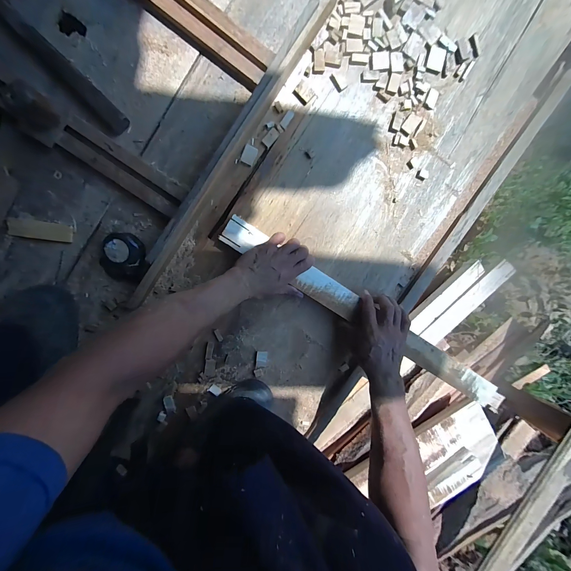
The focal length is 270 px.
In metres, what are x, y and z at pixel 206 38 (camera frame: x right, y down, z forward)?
(-0.130, -0.408, 0.439)

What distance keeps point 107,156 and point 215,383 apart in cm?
45.7

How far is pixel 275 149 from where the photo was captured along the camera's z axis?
0.488 meters

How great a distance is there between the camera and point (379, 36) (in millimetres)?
479

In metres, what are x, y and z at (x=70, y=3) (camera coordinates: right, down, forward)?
(-0.347, -0.454, 0.427)

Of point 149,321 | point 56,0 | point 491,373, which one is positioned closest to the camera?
point 149,321

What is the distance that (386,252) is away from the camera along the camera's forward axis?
1.769 feet

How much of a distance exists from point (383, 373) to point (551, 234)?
1133 mm

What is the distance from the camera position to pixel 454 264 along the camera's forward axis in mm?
998

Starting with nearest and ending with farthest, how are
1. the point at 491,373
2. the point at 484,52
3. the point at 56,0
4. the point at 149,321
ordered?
the point at 149,321 → the point at 56,0 → the point at 484,52 → the point at 491,373

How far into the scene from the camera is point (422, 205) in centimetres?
53.6

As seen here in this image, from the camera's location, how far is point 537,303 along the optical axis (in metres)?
1.118

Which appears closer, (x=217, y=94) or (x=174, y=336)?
(x=174, y=336)

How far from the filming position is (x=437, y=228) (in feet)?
1.817

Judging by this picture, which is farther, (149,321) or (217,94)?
(217,94)

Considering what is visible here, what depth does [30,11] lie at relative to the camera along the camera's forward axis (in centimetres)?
41.6

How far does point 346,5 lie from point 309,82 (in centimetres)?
14.2

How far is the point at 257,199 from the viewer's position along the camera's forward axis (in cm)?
49.9

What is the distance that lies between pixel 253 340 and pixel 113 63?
541mm

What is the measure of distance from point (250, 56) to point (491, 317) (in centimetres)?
98.9

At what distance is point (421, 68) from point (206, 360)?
692 mm

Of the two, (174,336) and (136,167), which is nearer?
(174,336)

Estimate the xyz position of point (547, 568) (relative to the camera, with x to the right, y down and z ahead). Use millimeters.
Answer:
(1000, 1081, 1014)
